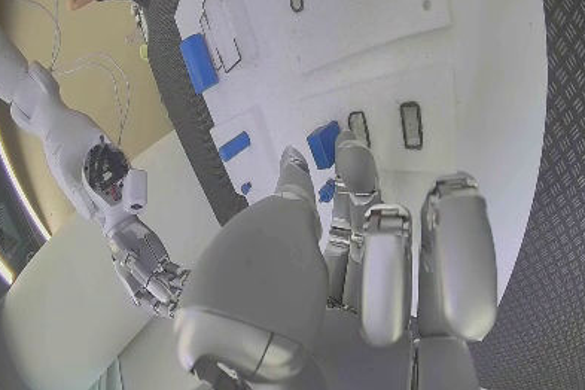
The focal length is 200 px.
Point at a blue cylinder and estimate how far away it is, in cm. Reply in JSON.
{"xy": [198, 64], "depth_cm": 20.9}
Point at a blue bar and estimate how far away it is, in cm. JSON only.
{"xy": [235, 146], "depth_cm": 21.5}
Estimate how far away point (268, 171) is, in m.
0.241
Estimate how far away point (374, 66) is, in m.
0.107
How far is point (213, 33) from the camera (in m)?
0.174
